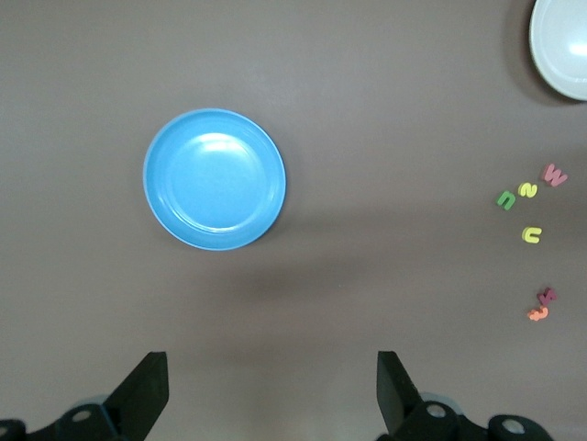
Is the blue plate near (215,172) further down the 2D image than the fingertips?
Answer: No
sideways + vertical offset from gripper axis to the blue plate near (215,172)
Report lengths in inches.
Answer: 4.2 in left; 4.2 in up
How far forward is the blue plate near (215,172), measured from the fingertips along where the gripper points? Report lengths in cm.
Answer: About 35.4 cm
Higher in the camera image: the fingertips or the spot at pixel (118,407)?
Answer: The fingertips
